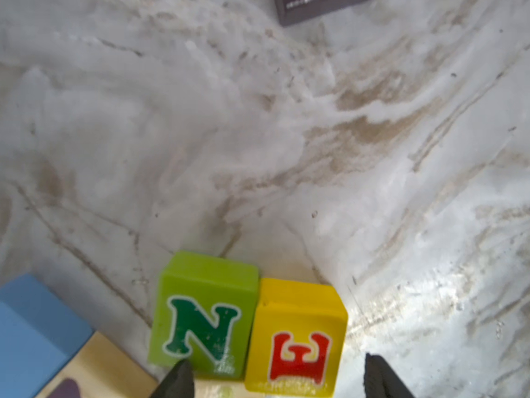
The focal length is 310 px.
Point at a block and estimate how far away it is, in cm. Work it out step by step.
Position in the image: (208, 288)
Edge pixels: (156, 306), (251, 325)
Size in pixels = √((251 - 156)² + (325 - 306)²) = 97 px
Real size ≈ 2.8 cm
Distance from the camera = focal length · real size / size in pixels = 310 · 2.8 / 97 = 8.9 cm
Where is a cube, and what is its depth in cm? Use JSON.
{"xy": [23, 334], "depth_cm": 9.4}
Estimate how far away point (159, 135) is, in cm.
10.1
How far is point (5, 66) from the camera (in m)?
0.095
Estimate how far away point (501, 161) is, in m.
0.109
